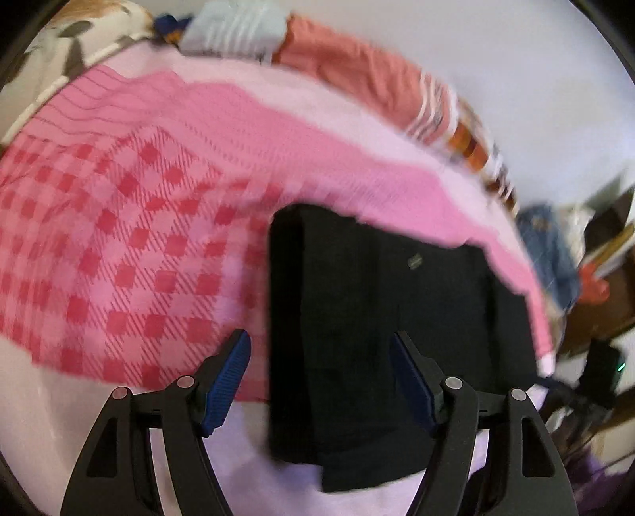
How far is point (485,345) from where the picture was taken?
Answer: 23.7 cm
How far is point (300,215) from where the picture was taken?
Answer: 14.7 cm
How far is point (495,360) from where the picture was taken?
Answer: 24.1 cm
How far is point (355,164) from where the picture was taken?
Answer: 24.4 cm
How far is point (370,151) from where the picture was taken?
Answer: 29.1 cm
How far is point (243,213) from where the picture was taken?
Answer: 15.3 cm
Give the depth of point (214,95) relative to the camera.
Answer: 18.3 cm
